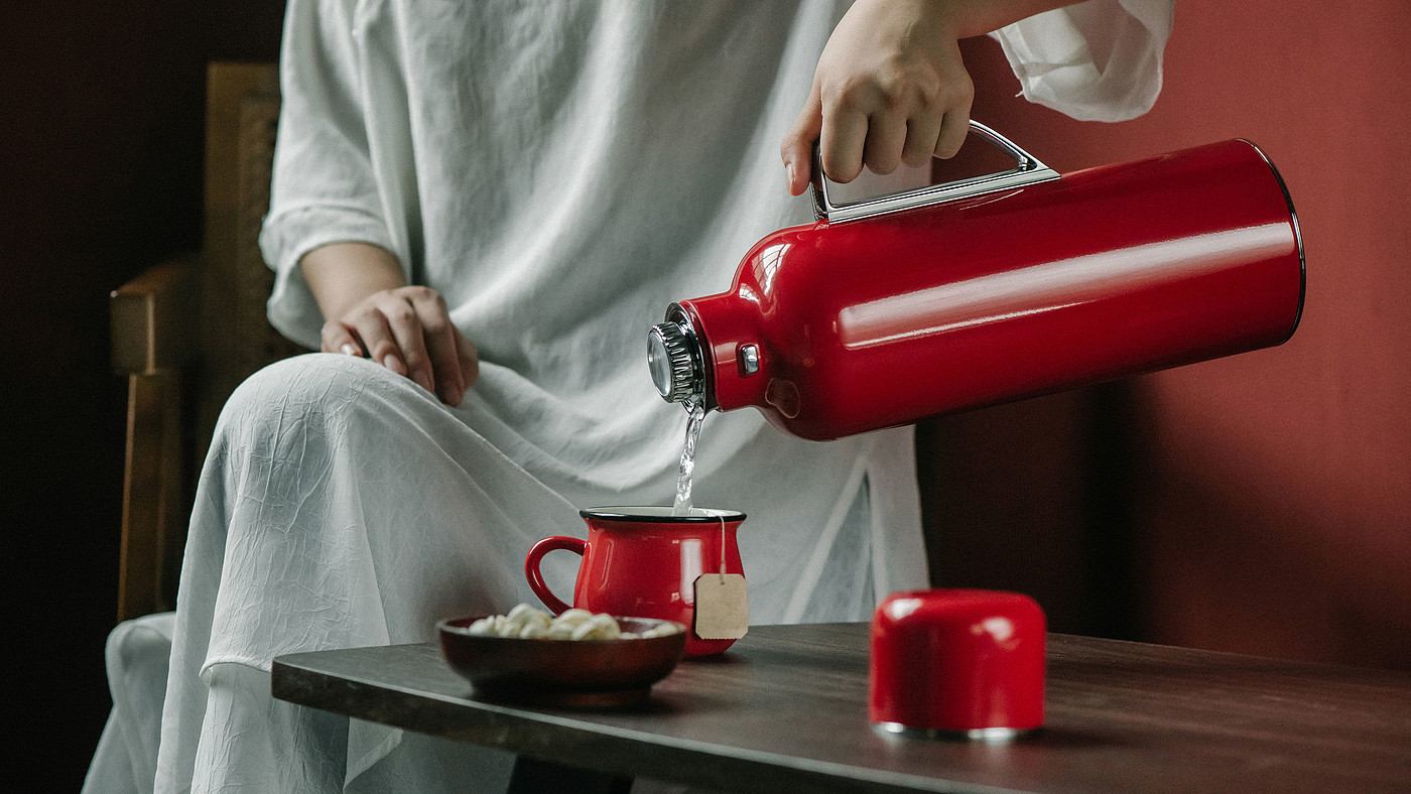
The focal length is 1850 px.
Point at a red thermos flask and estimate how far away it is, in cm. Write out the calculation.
Location: (992, 293)
Edge pixels: (648, 362), (1297, 232)
Span in pixels = √((1297 - 648)² + (362 - 232)²) = 662 px
True span ≈ 33.0 cm
Distance from the camera = focal length × true span / span in pixels = 1850 × 33.0 / 662 = 92.2 cm
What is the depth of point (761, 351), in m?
0.892
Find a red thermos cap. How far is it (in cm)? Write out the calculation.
Location: (958, 664)
Edge pixels: (872, 664), (1043, 663)
Span in pixels = √((1043 - 872)² + (664 - 663)²) = 171 px
True span ≈ 6.8 cm
Distance from the camera = focal length × true span / span in pixels = 1850 × 6.8 / 171 = 73.6 cm
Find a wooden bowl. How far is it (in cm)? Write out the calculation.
Location: (560, 663)
Edge pixels: (447, 660), (673, 666)
Span in pixels = √((673 - 447)² + (666 - 660)²) = 226 px
True span ≈ 9.4 cm
Distance from the camera = focal length × true span / span in pixels = 1850 × 9.4 / 226 = 76.9 cm
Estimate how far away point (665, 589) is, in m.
0.913
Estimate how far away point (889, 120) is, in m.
0.915
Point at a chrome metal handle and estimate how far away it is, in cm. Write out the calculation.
Location: (931, 192)
Edge pixels: (813, 204), (1053, 169)
Span in pixels = √((1053 - 813)² + (204 - 169)²) = 243 px
True span ≈ 12.3 cm
Distance from the camera = focal length × true span / span in pixels = 1850 × 12.3 / 243 = 93.6 cm
